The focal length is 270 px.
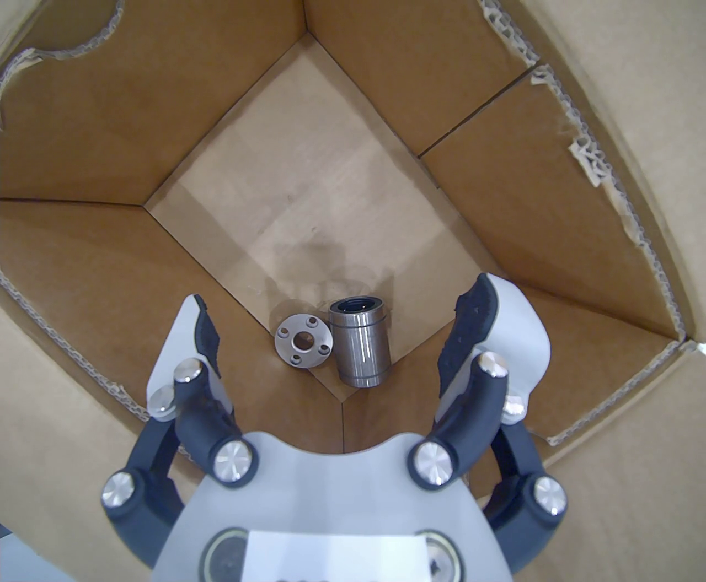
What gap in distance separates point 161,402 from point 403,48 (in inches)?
7.86

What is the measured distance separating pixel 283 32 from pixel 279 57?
0.073ft

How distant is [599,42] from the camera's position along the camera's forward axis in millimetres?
74

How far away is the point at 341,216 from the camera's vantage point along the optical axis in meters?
0.248

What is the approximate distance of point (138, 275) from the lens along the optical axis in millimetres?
182

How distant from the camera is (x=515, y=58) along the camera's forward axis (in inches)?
3.66

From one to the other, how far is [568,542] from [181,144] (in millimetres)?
353

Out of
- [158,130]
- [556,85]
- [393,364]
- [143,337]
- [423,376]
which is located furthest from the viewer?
[393,364]

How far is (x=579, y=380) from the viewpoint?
0.137 meters

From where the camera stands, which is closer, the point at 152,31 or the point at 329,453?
the point at 152,31

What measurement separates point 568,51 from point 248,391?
0.798 feet

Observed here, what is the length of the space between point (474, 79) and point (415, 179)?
0.401ft

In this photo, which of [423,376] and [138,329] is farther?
[423,376]

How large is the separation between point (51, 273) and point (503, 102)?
0.791ft

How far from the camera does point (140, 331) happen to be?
0.153 meters

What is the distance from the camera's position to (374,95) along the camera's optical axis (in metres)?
0.208

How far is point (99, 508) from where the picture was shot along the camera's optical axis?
0.121m

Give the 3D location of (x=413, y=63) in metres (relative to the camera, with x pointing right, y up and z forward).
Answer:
(0.041, 0.124, 0.142)

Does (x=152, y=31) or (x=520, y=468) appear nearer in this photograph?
(x=520, y=468)

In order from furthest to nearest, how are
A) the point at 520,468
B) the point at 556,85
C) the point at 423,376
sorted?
1. the point at 423,376
2. the point at 556,85
3. the point at 520,468

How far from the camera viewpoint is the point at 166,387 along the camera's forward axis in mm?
82

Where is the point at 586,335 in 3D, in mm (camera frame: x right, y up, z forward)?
(155, -34, 153)

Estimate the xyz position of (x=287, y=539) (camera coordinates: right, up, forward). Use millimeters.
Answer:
(-10, -48, 46)
